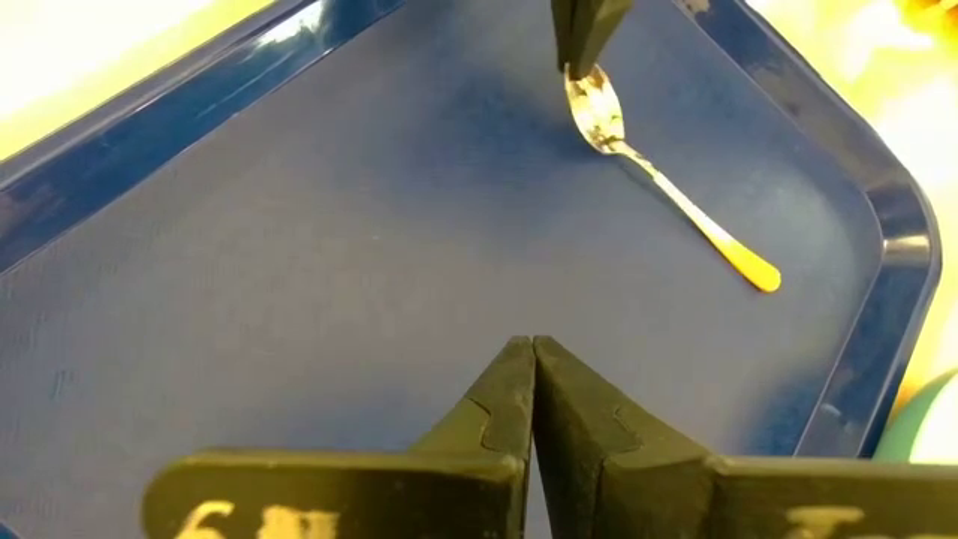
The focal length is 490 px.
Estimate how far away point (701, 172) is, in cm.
27.6
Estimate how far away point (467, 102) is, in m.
0.244
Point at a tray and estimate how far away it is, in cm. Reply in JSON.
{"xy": [277, 306], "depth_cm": 19.2}
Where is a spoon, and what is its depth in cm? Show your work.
Pixel: (593, 102)
Opposite edges: (565, 73), (748, 281)
Size in pixels = √((748 - 565)² + (281 - 73)²) = 277 px
True size ≈ 14.9 cm
Distance from the camera = focal length · true size / size in pixels = 490 · 14.9 / 277 = 26.4 cm
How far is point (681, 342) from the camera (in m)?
0.243
